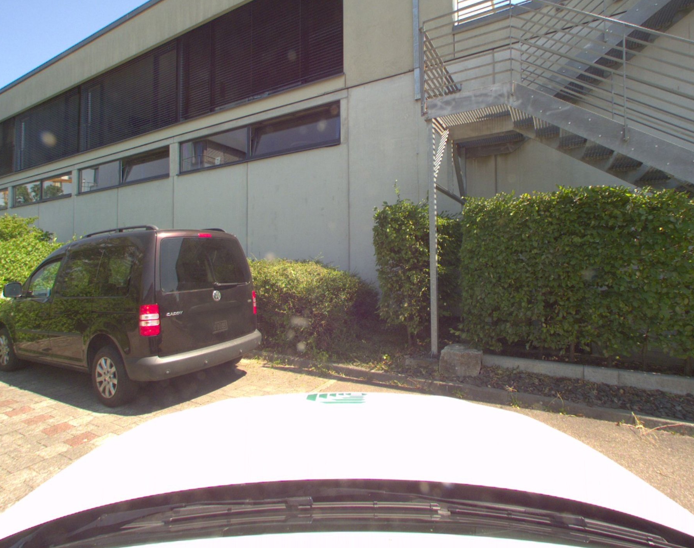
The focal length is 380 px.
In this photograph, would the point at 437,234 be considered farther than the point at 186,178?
No

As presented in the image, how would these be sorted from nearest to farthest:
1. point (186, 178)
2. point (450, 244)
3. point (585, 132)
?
point (585, 132) → point (450, 244) → point (186, 178)

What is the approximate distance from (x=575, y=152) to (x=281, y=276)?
435 cm

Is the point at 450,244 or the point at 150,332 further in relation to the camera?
the point at 450,244

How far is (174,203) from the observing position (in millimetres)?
10569

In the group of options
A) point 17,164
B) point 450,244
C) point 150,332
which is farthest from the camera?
point 17,164

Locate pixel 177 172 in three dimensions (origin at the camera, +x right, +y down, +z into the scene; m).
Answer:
(-4.93, -2.91, 10.52)

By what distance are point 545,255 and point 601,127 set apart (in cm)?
141

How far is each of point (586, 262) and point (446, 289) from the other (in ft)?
7.51

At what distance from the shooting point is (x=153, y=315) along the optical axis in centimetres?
372

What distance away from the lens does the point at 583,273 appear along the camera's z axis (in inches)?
158

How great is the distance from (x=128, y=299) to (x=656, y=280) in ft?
16.8

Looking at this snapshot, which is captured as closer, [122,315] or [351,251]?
[122,315]

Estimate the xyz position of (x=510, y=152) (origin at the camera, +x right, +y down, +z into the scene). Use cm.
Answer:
(274, -204, 637)

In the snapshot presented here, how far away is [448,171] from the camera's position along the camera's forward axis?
575 cm

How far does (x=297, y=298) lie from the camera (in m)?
5.53

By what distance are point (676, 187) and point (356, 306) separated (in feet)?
13.9

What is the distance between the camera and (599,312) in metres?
4.00

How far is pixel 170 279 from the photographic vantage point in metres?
3.71

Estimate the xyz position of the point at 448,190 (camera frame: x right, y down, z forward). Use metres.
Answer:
(1.54, -1.27, 5.78)

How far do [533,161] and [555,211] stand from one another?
2.62 m

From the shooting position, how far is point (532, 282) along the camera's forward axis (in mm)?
4251

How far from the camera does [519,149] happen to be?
249 inches
